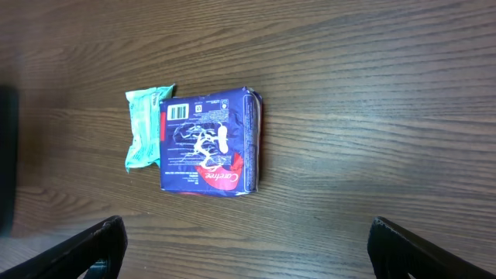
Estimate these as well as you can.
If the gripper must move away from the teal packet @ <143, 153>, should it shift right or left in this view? right
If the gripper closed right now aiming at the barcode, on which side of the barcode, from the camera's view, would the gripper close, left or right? right
